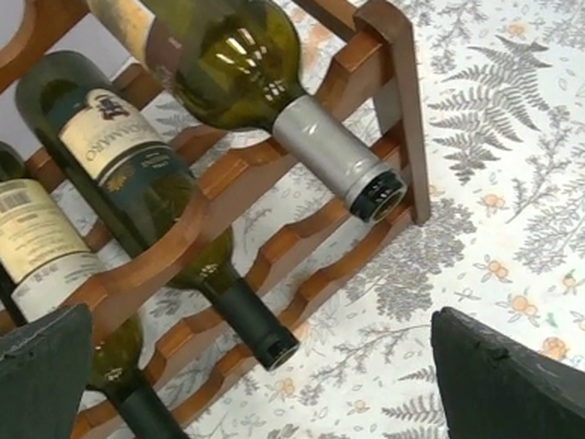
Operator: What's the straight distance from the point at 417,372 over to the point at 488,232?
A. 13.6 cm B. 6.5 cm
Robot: A
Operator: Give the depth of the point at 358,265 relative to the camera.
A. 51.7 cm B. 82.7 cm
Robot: A
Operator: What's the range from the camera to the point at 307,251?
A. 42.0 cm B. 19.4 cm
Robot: A
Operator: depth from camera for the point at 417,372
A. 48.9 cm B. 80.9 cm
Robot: A
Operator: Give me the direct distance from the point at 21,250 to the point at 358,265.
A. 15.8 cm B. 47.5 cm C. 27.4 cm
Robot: C
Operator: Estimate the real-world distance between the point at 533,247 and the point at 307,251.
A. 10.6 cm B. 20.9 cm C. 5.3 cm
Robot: B
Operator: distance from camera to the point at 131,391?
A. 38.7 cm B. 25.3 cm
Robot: A
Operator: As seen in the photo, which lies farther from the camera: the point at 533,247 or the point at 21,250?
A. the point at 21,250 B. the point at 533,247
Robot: B
